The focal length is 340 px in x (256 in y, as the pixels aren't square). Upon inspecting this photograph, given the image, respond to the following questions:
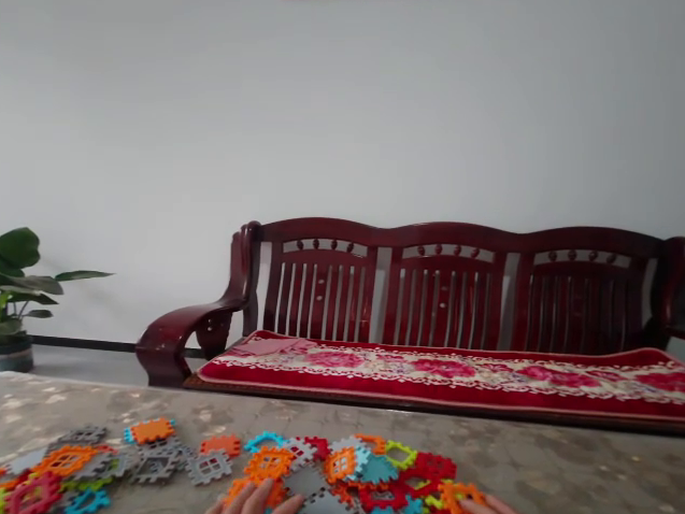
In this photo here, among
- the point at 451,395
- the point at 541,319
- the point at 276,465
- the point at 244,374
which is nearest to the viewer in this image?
the point at 276,465

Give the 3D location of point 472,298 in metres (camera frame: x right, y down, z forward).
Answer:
(0.523, 0.228, 1.349)

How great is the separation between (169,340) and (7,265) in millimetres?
1348

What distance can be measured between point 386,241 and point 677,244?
1046 millimetres

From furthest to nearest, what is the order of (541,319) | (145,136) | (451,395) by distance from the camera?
(145,136), (541,319), (451,395)

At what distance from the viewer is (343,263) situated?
1.401 meters

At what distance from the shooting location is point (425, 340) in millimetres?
1327

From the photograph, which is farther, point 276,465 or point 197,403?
point 197,403

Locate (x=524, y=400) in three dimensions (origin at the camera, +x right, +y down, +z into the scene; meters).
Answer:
(0.468, 0.489, 0.801)

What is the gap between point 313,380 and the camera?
87.5 centimetres

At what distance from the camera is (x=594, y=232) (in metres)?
1.394

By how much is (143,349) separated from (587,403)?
1186 millimetres

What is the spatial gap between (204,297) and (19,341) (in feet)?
3.345

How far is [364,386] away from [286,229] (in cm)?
90.8

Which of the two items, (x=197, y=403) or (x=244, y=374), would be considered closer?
(x=197, y=403)

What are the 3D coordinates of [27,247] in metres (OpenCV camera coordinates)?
(-1.390, -0.048, 1.507)

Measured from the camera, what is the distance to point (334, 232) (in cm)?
140.8

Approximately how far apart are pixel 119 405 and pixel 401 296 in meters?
1.038

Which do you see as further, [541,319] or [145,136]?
[145,136]

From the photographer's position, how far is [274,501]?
0.336 m

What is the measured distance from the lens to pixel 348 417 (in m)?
0.529

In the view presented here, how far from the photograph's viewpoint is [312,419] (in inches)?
20.56

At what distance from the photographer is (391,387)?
0.849 metres
